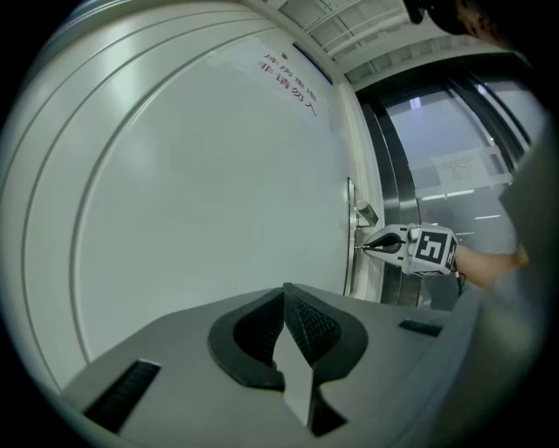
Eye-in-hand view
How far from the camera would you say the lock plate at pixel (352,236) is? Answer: ~12.5 in.
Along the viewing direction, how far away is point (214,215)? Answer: ~4.8 in.
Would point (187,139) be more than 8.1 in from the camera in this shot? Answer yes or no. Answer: No.
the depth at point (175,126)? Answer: ~3.7 in.
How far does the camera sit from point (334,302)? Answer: ~3.0 in.
